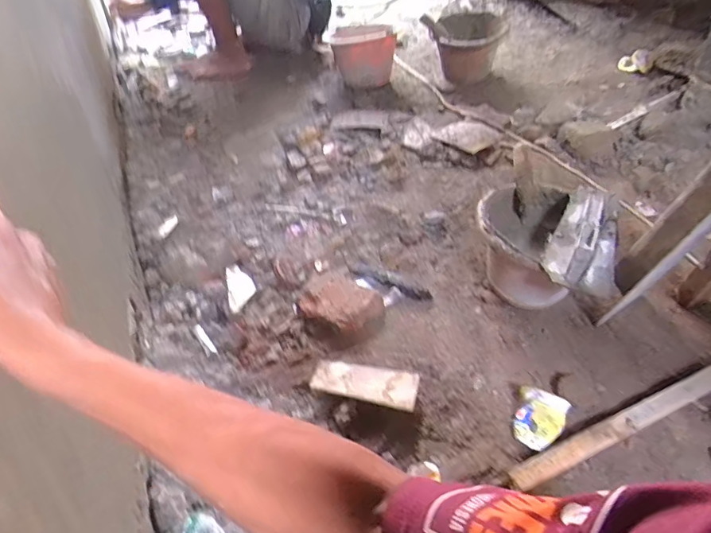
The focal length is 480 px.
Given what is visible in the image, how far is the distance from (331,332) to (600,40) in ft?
6.35

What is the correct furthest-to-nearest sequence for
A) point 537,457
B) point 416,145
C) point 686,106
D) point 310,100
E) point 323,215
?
point 686,106 > point 310,100 > point 416,145 > point 323,215 > point 537,457

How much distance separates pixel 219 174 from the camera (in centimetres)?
137.0

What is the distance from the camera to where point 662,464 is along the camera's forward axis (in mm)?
795

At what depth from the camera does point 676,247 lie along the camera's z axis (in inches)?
32.89

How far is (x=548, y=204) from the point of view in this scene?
1.03m

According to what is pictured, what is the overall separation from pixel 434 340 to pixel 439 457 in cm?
23.7

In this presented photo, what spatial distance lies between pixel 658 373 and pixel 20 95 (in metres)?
1.14

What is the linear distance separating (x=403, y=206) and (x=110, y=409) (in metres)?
1.06

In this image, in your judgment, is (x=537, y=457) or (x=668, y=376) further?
(x=668, y=376)

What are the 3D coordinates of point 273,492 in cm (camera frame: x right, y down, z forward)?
(-5.1, 13.9, 29.9)

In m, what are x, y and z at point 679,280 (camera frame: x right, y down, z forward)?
(0.717, 0.031, 1.070)

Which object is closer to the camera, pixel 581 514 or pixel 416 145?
pixel 581 514

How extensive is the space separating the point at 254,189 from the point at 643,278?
955mm

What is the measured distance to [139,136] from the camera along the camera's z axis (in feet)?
4.88

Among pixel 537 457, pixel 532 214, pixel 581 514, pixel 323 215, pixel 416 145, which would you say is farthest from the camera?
pixel 416 145

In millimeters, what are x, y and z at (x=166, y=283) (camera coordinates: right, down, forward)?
(-438, 40, 1121)

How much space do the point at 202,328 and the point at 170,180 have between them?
57.2 centimetres

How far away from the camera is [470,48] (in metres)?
1.74

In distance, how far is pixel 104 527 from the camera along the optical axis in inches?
20.12

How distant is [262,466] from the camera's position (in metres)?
0.30

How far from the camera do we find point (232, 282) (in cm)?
107.4
